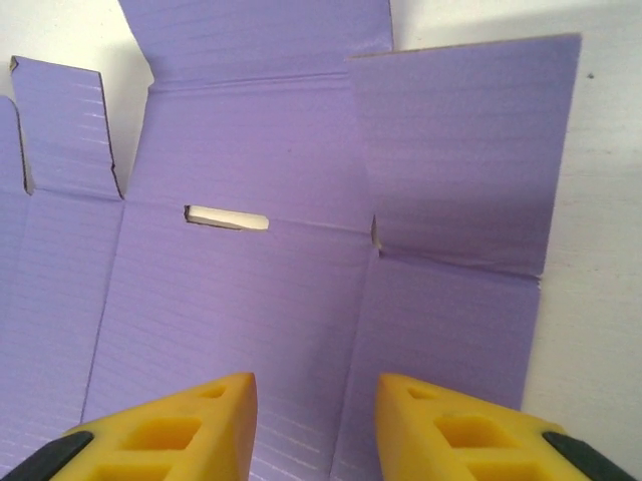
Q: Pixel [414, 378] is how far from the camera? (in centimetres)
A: 9.0 cm
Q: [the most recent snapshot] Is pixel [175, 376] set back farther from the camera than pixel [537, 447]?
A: Yes
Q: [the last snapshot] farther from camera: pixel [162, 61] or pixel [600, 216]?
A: Pixel [162, 61]
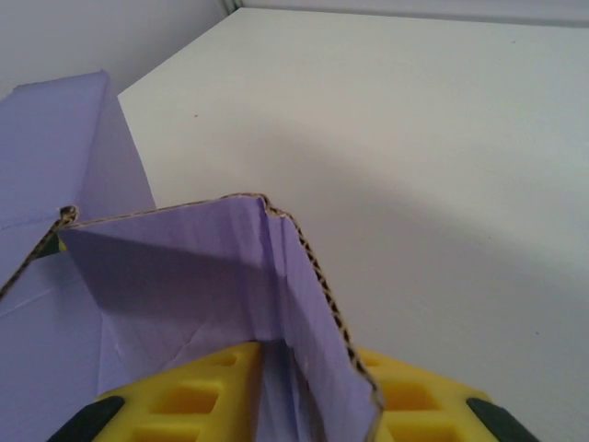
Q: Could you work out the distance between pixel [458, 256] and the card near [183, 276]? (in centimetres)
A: 20.3 cm
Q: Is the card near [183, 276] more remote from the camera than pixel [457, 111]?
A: No
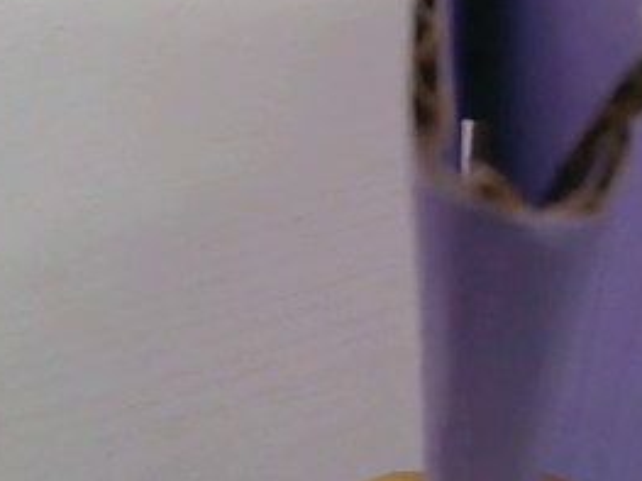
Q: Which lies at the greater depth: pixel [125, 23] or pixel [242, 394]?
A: Pixel [125, 23]
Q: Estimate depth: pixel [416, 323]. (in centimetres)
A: 22.5 cm
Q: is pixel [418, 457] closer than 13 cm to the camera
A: No
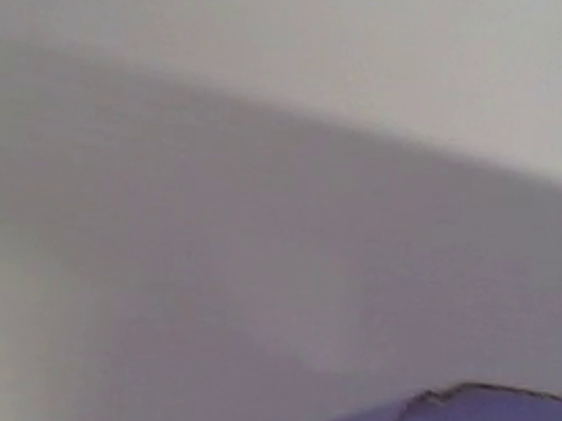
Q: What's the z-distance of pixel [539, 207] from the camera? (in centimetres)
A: 27.6 cm
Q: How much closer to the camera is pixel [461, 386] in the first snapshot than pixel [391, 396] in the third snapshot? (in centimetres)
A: 13.1 cm
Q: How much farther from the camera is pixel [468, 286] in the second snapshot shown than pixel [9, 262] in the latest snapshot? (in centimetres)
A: 4.1 cm
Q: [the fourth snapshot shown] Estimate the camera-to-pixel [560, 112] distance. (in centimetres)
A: 28.6 cm
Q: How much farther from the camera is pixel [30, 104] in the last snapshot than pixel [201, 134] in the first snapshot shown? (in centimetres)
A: 6.9 cm
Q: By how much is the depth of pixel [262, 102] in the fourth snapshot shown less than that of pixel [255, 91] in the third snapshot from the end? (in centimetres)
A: 24.9 cm
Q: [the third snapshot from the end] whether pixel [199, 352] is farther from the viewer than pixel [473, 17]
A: No
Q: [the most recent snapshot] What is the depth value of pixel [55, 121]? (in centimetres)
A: 19.5 cm
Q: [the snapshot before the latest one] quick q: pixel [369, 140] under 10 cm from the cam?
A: No
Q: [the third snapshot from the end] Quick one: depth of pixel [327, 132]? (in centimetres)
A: 37.1 cm
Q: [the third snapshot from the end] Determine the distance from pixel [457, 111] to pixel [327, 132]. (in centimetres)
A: 12.5 cm
